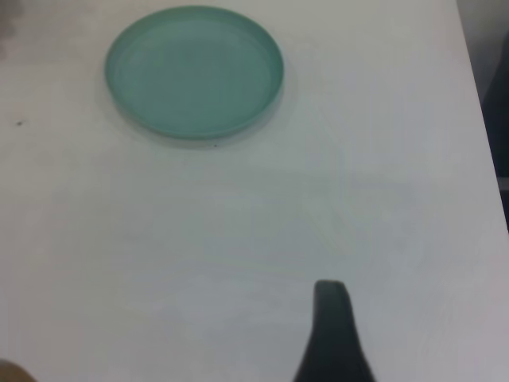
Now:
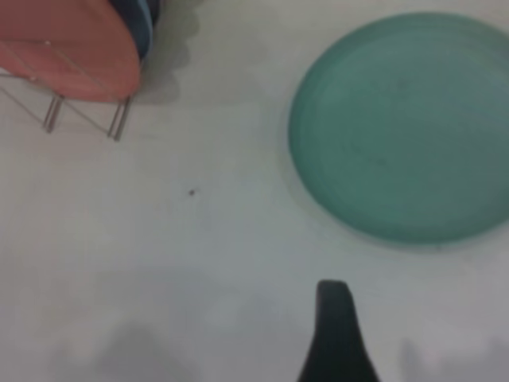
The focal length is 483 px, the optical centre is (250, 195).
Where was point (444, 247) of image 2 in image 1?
[229, 147]
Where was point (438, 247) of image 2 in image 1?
[225, 148]
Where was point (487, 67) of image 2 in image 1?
[250, 45]
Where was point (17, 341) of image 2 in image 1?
out of view
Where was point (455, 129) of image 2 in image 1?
[232, 80]
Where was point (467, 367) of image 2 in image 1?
[245, 213]
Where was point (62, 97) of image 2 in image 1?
out of view
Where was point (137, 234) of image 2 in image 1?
out of view
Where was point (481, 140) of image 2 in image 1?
[248, 86]
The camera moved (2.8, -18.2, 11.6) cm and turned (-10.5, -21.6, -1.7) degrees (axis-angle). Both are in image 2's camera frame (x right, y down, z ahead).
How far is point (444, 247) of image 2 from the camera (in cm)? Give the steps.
Match in image 1: (229, 147)
Lens distortion: small
Corrected for the turn = (229, 147) rotated by (10.5, 21.6, 1.7) degrees = (424, 50)
Parallax in y = 50 − 247 = -197 px
Pixels from centre = 50 − 195 = -145 px
Depth = (focal length × move down − pixels from centre × move ahead) ÷ parallax = (483 × (-18.2) − (-145) × 11.6) ÷ (-197) = (-8790.6 − (-1682)) ÷ (-197) = -7108.6 ÷ (-197) = 36.1 cm
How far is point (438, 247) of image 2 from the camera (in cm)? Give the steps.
Match in image 1: (225, 148)
Lens distortion: small
Corrected for the turn = (225, 148) rotated by (10.5, 21.6, 1.7) degrees = (419, 52)
Parallax in y = 52 − 247 = -195 px
Pixels from centre = 52 − 195 = -143 px
Depth = (focal length × move down − pixels from centre × move ahead) ÷ parallax = (483 × (-18.2) − (-143) × 11.6) ÷ (-195) = (-8790.6 − (-1658.8)) ÷ (-195) = -7131.8 ÷ (-195) = 36.6 cm
